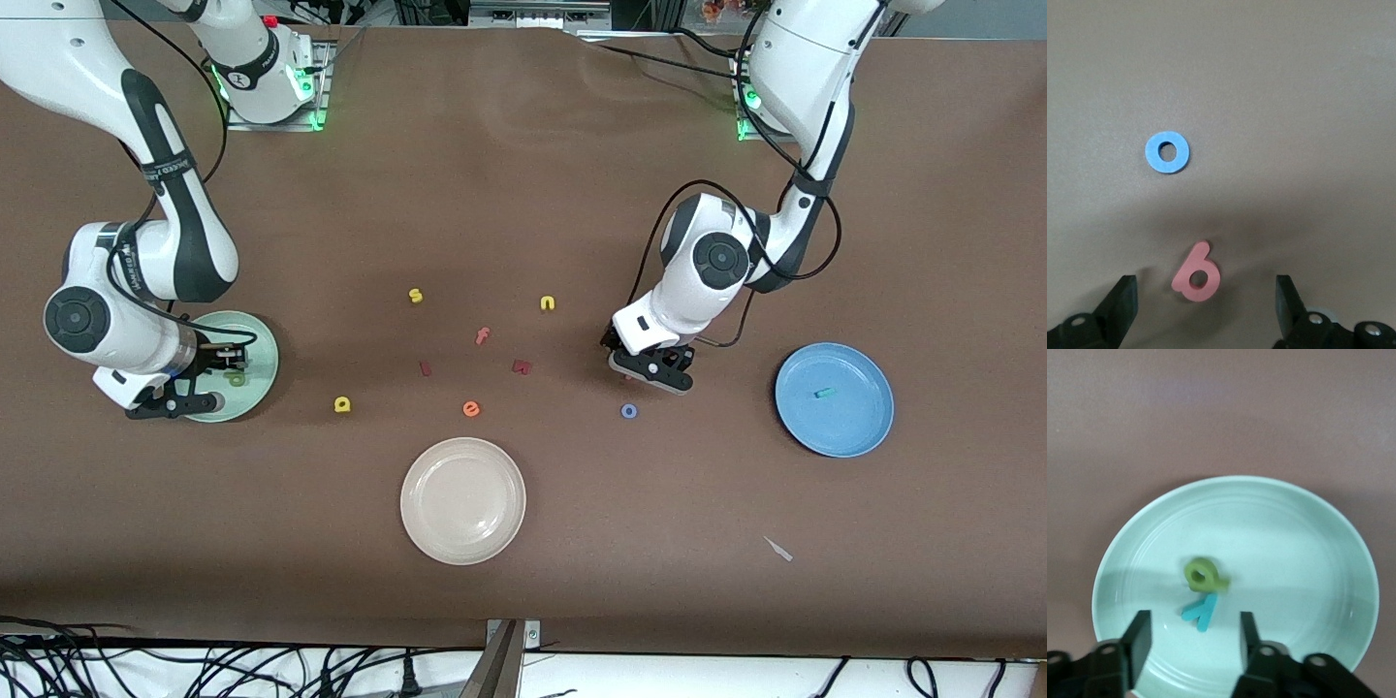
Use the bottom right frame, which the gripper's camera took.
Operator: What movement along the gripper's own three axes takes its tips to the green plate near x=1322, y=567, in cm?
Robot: 9.0 cm to the right, 2.3 cm up and 4.3 cm forward
